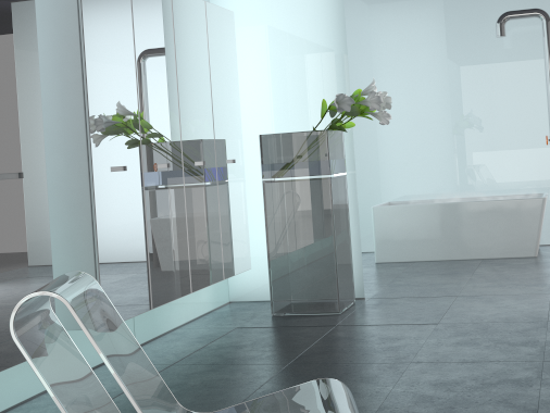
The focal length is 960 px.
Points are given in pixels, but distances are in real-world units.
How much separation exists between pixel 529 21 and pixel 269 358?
22.9 ft

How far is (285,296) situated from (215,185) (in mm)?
1102

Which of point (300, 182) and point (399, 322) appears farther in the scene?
point (300, 182)

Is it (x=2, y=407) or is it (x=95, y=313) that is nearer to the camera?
(x=95, y=313)

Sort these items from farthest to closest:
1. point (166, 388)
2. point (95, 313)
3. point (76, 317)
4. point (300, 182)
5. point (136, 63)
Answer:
point (300, 182) → point (136, 63) → point (166, 388) → point (95, 313) → point (76, 317)

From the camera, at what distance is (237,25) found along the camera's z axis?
871cm

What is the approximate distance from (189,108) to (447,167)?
565cm

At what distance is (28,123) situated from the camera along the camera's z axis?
5.02 meters

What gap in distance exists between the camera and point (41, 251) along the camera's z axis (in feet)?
16.7

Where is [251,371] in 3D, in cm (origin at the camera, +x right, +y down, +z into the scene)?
(-14, 101, 598)

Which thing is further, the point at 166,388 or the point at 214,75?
the point at 214,75

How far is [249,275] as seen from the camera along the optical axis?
884 cm

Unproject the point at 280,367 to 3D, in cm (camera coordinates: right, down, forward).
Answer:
(4, 99, 601)

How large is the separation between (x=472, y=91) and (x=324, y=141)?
4.73 meters

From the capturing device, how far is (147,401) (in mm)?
3659

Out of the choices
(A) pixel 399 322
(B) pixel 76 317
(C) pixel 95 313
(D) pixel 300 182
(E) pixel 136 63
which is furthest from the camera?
(D) pixel 300 182

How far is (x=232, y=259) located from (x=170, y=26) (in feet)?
6.65

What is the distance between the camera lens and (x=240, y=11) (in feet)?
28.5

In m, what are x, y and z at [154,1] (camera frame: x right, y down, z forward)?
(-0.83, -1.42, 6.63)

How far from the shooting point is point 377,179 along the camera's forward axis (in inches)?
485

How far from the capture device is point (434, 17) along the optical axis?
1196 centimetres

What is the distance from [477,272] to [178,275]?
4.02 metres

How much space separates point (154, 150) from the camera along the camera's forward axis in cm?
652
